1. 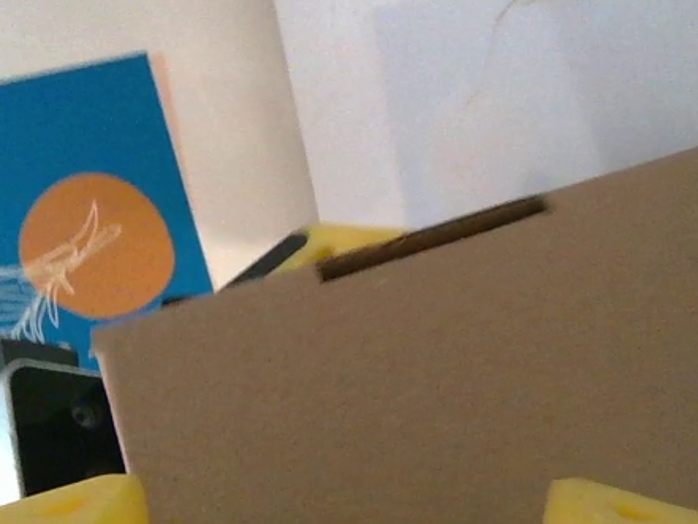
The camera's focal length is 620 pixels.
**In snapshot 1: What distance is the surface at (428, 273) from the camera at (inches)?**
5.4 inches

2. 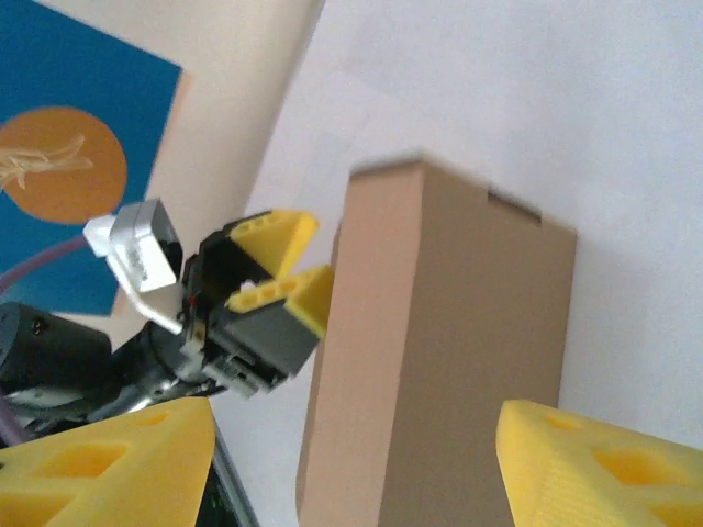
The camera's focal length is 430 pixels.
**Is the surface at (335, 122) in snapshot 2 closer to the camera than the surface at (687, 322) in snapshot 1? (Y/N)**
N

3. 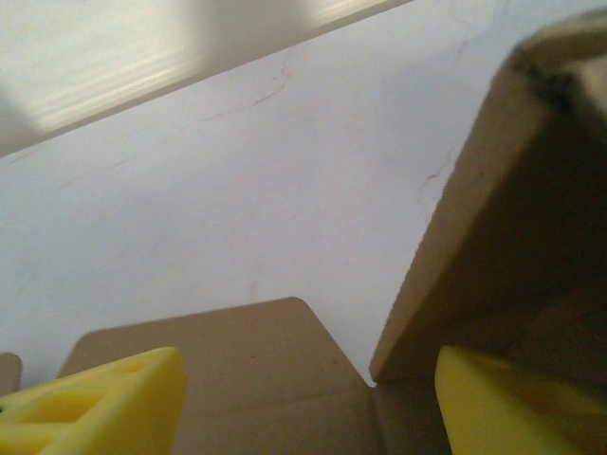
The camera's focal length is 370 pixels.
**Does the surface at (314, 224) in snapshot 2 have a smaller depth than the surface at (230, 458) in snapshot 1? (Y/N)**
N

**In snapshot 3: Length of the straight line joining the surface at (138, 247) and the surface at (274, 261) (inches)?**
3.7 inches

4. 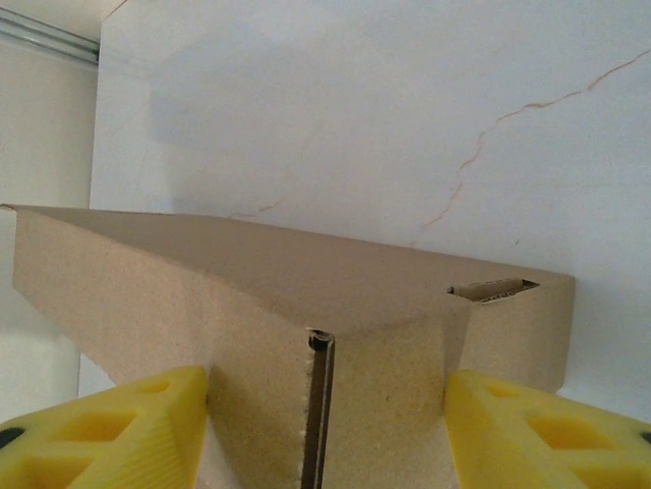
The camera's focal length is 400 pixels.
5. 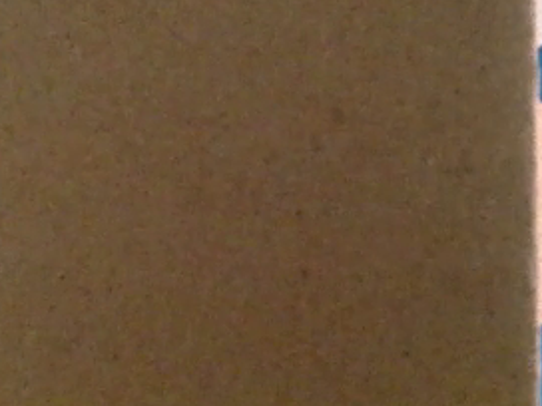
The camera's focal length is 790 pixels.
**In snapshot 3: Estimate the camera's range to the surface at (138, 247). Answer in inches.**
9.9 inches

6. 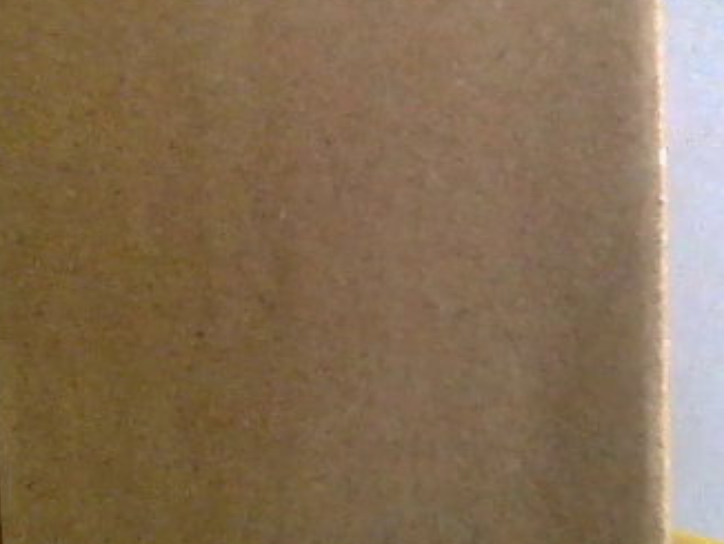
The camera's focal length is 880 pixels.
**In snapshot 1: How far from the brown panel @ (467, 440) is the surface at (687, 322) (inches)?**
2.2 inches

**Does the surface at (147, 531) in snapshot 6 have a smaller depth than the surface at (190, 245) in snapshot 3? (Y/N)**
Y

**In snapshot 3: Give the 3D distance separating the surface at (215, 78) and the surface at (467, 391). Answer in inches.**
14.6 inches

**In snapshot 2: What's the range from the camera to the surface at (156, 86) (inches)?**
24.0 inches

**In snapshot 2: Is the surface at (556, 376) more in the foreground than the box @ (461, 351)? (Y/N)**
N

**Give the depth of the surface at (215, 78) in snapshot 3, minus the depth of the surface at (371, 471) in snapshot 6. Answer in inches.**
12.2 inches

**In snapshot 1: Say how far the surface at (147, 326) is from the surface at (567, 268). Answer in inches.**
3.6 inches

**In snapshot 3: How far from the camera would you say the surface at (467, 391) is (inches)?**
3.0 inches

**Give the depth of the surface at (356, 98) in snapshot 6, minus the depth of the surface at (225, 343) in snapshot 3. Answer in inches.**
-5.7 inches

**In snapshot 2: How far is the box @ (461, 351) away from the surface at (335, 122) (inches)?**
15.3 inches

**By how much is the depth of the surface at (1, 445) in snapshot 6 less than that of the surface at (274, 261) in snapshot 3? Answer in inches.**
7.0 inches

